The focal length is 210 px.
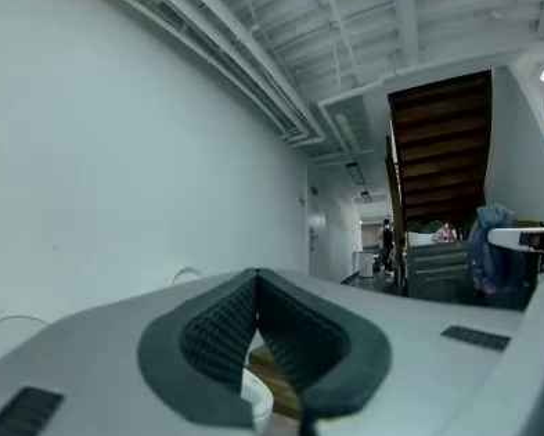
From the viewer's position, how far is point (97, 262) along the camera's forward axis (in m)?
0.820

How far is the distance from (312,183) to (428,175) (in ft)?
5.768

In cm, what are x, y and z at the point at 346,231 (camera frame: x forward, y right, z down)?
(528.8, 187.8, 38.7)

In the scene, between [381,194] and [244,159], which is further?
[381,194]

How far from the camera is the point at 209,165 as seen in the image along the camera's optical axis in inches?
57.63

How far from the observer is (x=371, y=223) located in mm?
5726

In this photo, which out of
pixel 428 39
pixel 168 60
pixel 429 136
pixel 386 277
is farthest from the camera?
pixel 386 277

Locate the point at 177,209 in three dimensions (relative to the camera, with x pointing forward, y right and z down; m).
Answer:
(1.226, -0.579, -0.035)

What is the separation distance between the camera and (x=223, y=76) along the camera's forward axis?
5.184 ft

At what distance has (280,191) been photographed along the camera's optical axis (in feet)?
7.925

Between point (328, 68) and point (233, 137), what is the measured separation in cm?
124.1

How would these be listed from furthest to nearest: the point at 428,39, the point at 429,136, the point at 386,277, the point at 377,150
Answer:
the point at 386,277 → the point at 377,150 → the point at 429,136 → the point at 428,39

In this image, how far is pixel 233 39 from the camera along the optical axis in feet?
3.778

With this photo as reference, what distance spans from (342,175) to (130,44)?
13.622 ft

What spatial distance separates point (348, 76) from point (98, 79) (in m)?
2.234

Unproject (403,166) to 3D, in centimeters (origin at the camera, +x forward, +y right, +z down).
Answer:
(260.8, 182.7, -62.4)

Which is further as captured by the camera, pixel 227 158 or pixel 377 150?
pixel 377 150

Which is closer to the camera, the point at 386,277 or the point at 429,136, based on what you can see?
the point at 429,136

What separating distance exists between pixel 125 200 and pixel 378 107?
256.5cm

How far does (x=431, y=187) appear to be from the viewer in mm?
2629

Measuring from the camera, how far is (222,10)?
857mm

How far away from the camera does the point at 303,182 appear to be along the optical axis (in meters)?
3.082

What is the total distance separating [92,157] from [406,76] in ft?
8.375
